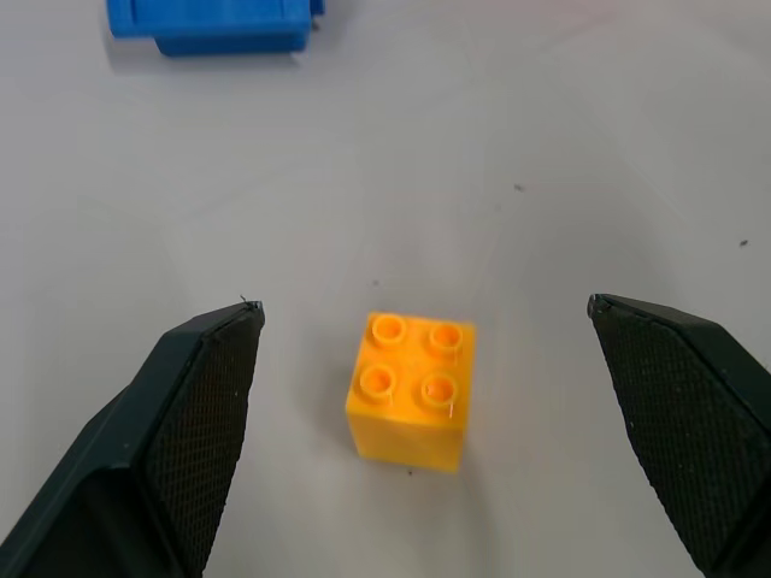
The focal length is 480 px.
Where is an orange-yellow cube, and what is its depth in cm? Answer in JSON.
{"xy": [407, 403], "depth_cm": 12.5}
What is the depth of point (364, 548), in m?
0.133
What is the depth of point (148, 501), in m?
0.057
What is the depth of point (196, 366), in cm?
6.8
